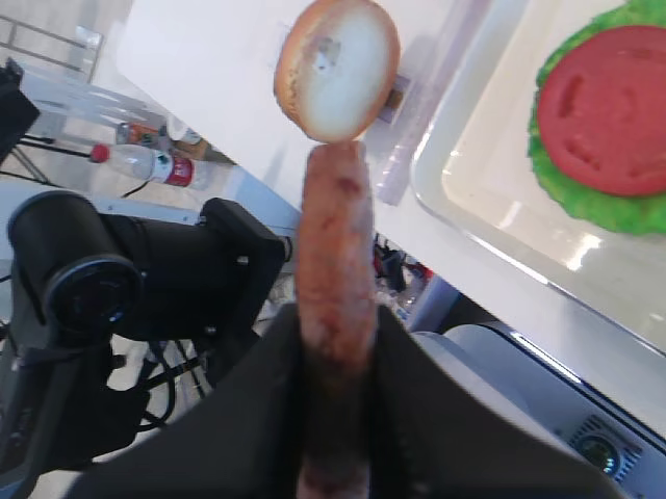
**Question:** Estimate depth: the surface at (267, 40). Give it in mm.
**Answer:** about 468mm

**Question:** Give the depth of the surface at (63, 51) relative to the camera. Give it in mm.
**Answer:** about 2645mm

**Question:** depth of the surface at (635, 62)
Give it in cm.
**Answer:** about 24.9cm

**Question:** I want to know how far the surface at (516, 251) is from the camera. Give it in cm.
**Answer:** about 29.7cm

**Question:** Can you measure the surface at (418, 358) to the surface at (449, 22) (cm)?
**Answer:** about 31.6cm

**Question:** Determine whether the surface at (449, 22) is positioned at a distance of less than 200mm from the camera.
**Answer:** no

